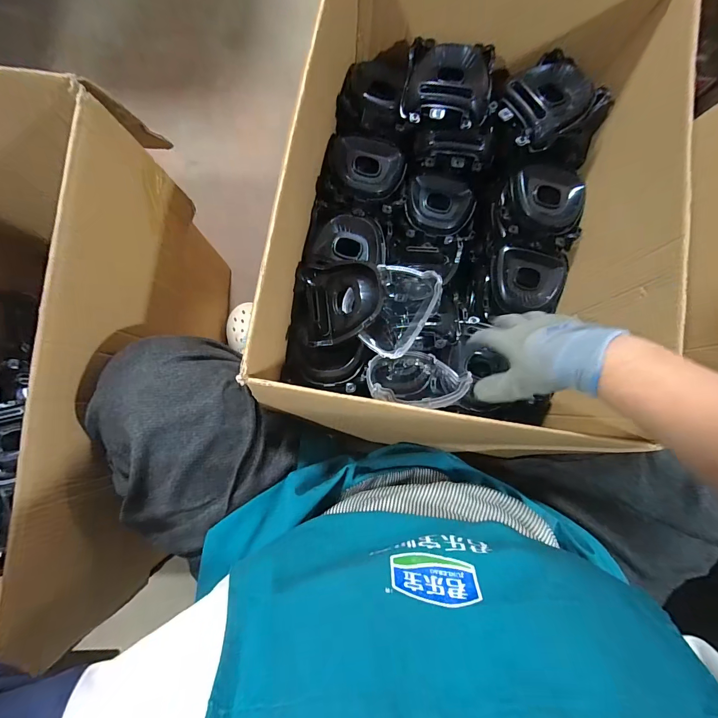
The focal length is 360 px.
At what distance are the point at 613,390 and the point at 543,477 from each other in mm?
189

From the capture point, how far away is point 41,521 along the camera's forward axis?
1.153ft

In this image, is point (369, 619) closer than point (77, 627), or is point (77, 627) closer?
point (369, 619)

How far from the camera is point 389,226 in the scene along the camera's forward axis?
59.0 cm

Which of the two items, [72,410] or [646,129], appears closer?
[72,410]

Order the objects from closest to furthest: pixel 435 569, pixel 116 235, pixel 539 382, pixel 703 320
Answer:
pixel 435 569, pixel 539 382, pixel 116 235, pixel 703 320

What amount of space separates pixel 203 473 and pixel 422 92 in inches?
23.96

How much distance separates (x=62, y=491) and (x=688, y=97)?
80.0cm

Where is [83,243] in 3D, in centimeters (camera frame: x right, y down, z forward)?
(-30.2, -12.6, 39.2)

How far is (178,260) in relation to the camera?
1.887ft

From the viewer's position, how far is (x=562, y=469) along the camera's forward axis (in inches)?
17.45

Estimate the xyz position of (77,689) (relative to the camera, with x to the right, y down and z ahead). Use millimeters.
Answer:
(-173, 203, 220)

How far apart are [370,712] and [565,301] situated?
603 millimetres

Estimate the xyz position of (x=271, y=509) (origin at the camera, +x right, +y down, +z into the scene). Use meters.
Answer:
(-0.094, 0.162, 0.384)

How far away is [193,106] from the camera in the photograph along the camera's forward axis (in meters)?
0.892

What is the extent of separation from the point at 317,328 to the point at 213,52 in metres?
0.798

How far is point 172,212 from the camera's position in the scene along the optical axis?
1.751 feet

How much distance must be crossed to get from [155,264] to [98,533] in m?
0.352

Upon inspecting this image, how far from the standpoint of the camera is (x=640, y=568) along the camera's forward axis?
38.5cm

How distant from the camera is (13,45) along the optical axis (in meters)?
0.780

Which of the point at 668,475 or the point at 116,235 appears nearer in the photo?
the point at 668,475

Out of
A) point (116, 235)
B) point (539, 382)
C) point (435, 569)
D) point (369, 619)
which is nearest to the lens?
point (369, 619)

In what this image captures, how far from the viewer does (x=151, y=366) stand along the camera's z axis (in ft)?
1.229
